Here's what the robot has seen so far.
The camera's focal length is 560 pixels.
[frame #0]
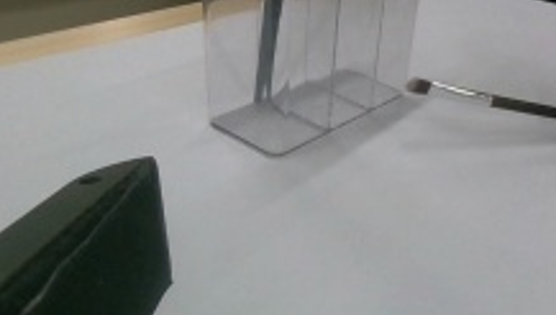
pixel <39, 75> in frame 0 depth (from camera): 38.1 centimeters
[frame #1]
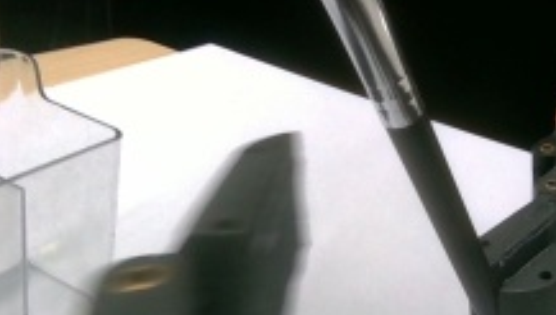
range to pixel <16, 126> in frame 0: 32.7 centimeters
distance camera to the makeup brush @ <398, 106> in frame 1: 8.9 centimeters
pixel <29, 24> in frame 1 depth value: 135.4 centimeters
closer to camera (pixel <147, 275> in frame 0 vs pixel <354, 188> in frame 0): pixel <147, 275> in frame 0
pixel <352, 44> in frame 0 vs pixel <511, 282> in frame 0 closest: pixel <511, 282> in frame 0
